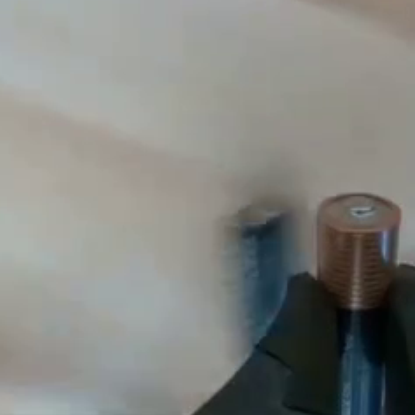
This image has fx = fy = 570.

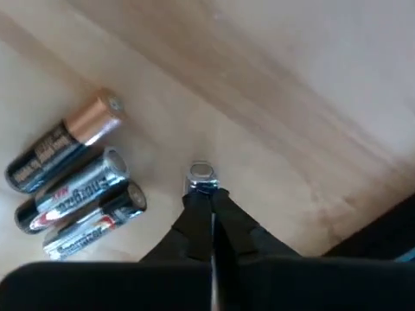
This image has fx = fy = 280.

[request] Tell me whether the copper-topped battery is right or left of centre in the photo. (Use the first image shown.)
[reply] right
